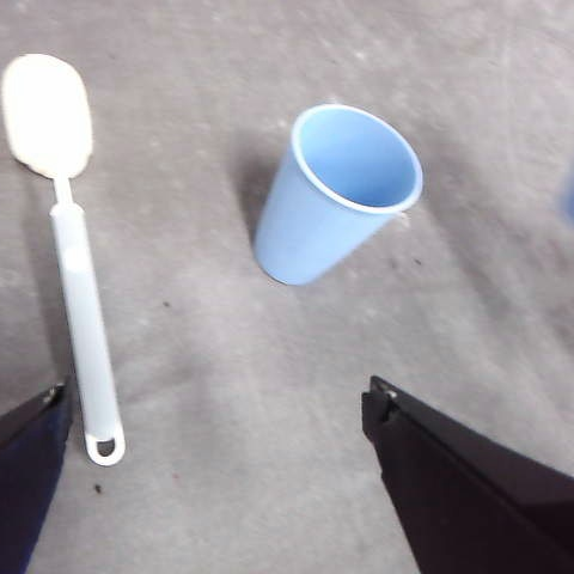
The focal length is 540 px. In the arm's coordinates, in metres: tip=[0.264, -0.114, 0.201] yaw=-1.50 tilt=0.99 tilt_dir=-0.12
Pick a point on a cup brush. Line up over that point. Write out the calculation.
Cup brush: at (73, 275)
Spot straight below the gripper: (122, 540)
Offset right in the picture ≈ -0.047 m
Offset up in the picture ≈ 0.143 m
Picture right, in the arm's axes = (cos(yaw), sin(yaw)) = (cos(-1.50), sin(-1.50)) = (0.071, -0.997)
Picture up, in the arm's axes = (-sin(yaw), cos(yaw)) = (0.997, 0.071)
Move = offset right * picture right + offset up * picture up = -0.047 * (0.071, -0.997) + 0.143 * (0.997, 0.071) = (0.139, 0.057) m
Target = tip + move = (0.264, -0.114) + (0.139, 0.057) = (0.403, -0.057) m
Distance to move = sqrt(0.139^2 + 0.057^2) = 0.150 m
Lined up before the move (within 0.02 m)? 0.150 >= 0.02, so no
